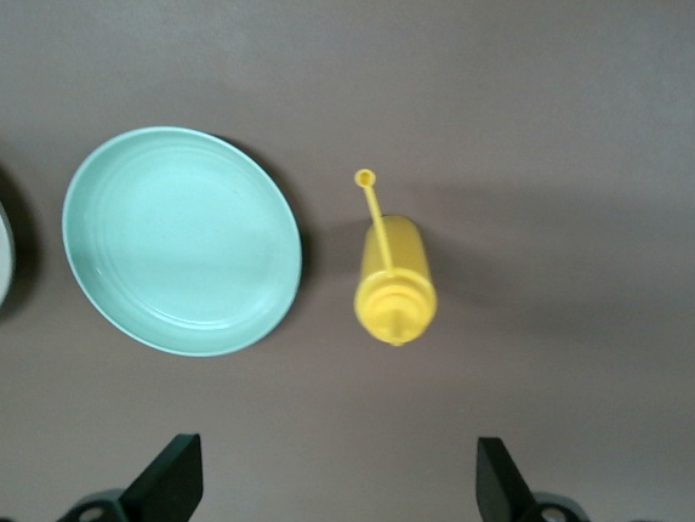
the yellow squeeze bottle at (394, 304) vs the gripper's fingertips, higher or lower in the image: higher
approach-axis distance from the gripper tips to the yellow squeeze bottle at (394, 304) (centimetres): 10.8
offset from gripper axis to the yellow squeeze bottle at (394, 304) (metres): right 0.023 / up 0.032
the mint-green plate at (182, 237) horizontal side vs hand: left
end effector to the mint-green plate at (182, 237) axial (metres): 0.254
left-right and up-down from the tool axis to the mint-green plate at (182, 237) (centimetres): left 15.5 / up 6.5
